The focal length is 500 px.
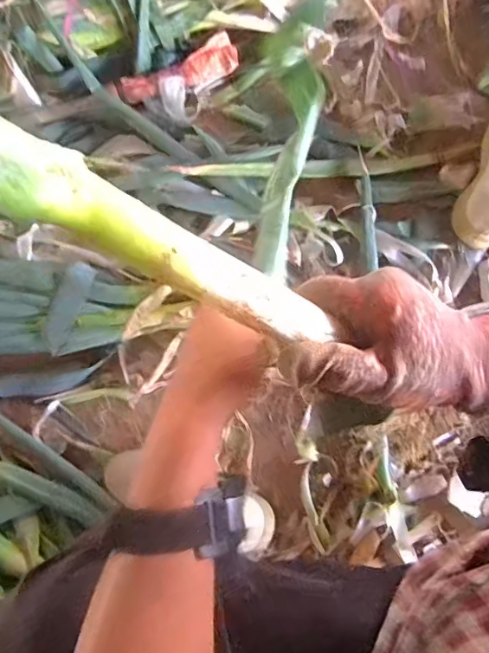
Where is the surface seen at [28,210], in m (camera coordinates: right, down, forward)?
(-0.083, -0.045, 0.201)

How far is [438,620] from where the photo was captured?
28.7cm

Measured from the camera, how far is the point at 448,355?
25.0 centimetres

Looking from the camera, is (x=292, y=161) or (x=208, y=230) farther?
(x=208, y=230)

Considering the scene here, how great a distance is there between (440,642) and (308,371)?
0.568 ft

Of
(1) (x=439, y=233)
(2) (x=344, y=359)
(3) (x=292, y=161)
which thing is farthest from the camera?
(1) (x=439, y=233)

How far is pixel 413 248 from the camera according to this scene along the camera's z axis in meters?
0.755

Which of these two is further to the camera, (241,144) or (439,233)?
(241,144)

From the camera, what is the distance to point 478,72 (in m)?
0.856

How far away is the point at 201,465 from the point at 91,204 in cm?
15.4

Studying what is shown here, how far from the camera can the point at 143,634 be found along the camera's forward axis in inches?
9.89

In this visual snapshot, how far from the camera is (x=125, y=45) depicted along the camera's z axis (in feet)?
2.745

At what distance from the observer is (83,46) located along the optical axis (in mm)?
845

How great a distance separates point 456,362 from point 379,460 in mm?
475

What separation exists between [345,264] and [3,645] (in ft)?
2.059

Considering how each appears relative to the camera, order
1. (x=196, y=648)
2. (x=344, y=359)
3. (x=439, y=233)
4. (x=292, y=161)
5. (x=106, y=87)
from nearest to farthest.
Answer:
(x=344, y=359), (x=196, y=648), (x=292, y=161), (x=439, y=233), (x=106, y=87)

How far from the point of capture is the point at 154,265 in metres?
0.225

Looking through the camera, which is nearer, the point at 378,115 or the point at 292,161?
the point at 292,161

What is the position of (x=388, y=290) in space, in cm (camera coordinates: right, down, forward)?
(7.4, -1.8, 24.9)

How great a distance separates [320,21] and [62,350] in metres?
0.674

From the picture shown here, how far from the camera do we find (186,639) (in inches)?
10.35

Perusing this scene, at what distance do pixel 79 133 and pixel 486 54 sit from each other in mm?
722

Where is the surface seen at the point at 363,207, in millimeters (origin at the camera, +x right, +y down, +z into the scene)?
(185, -182, 753)
